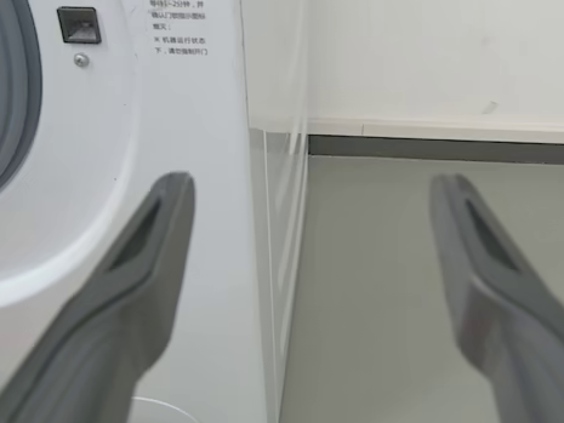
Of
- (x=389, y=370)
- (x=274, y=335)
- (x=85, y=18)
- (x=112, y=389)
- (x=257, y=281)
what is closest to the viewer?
(x=112, y=389)

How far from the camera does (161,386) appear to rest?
0.529m

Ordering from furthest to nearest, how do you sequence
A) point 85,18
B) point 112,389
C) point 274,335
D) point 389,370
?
point 389,370
point 274,335
point 85,18
point 112,389

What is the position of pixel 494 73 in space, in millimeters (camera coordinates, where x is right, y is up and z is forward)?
(338, 222, 935)

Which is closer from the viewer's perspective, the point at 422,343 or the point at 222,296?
the point at 222,296

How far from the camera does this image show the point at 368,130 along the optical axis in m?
1.035

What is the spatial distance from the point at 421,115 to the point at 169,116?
72.5 cm

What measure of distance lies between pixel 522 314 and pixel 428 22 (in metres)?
0.891

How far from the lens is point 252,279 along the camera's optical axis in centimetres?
43.6

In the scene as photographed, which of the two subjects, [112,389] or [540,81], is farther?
[540,81]

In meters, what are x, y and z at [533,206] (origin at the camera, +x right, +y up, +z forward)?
(0.398, 0.009, 0.947)

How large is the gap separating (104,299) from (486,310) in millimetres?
54

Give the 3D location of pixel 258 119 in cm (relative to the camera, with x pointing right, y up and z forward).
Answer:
(-1.6, 6.2, 39.7)

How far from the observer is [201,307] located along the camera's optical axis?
46.0cm

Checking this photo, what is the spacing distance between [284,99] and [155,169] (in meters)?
0.189

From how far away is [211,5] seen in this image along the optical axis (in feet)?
1.009

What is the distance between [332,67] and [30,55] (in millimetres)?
669

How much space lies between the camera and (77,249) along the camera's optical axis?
45.4cm

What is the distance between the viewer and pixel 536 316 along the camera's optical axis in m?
0.082

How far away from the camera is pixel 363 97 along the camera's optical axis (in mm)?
1000

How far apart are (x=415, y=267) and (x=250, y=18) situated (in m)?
0.592

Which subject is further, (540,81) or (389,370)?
(540,81)

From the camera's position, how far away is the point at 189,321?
0.473 m
